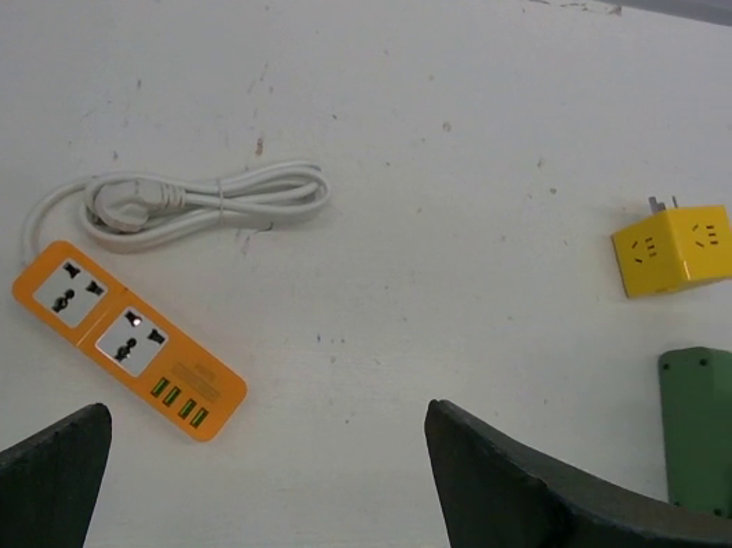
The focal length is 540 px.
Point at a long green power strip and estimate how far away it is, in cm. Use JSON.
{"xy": [694, 376], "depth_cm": 41.8}
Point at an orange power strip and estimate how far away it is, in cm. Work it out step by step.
Position in the image: (66, 290)
Edges: (32, 262), (228, 417)
Size in pixels = √((228 - 32)² + (417 - 262)²) = 250 px
Real size ≈ 15.7 cm
Depth = focal length · real size / size in pixels = 540 · 15.7 / 250 = 33.9 cm
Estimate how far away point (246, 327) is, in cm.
38.6
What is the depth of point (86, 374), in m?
0.358
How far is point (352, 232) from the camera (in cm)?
41.7
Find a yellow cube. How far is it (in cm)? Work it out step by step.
Position in the image: (678, 249)
Edges: (665, 211), (684, 287)
Size in pixels = √((684 - 665)² + (287 - 211)²) = 78 px
Real size ≈ 6.0 cm
Depth = focal length · real size / size in pixels = 540 · 6.0 / 78 = 41.5 cm
